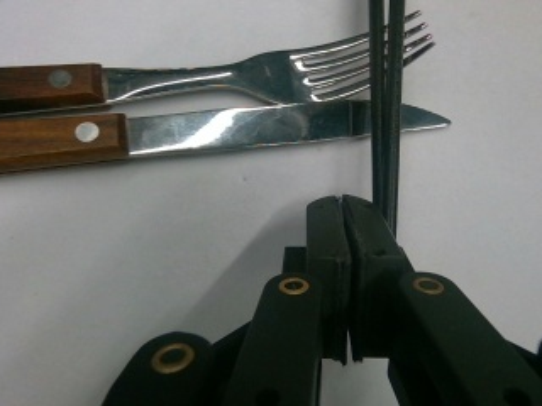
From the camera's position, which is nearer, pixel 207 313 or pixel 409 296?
pixel 409 296

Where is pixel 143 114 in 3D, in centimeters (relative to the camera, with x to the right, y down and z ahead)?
(-4.0, -2.8, 12.0)

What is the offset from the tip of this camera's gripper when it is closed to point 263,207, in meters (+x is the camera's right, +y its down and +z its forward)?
(-0.022, -0.006, 0.005)

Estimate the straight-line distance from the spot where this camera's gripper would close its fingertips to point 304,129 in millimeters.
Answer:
34

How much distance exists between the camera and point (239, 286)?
10.9 centimetres

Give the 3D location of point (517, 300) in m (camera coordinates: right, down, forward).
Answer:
(0.082, 0.032, 0.114)

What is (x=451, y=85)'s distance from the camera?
0.14m

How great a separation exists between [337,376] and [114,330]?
0.06 meters

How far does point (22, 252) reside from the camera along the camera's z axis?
108 millimetres

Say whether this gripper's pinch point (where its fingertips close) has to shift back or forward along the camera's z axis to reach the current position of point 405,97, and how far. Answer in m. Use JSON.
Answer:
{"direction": "forward", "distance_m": 0.022}

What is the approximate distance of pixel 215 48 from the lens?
5.26 inches

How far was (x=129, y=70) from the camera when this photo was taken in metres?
0.12

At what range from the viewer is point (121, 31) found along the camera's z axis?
133 millimetres

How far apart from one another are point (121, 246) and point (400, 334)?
8.1 centimetres

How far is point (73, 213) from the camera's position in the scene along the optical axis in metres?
0.11

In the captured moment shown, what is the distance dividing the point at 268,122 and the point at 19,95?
7.1cm

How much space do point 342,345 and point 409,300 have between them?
2.1cm

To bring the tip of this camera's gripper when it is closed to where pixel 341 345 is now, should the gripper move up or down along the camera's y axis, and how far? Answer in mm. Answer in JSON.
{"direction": "down", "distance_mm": 22}

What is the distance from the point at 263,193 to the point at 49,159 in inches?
2.37

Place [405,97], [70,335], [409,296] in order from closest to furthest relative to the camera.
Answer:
[409,296], [70,335], [405,97]

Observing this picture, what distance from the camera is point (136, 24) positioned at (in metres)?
0.13

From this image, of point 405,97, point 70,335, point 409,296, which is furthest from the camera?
point 405,97

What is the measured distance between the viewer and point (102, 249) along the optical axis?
0.11m

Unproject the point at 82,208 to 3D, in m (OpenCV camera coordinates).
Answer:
(-0.055, 0.002, 0.112)

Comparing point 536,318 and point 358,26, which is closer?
point 536,318

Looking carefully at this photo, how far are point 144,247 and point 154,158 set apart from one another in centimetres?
2.8

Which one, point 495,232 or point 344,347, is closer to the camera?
point 344,347
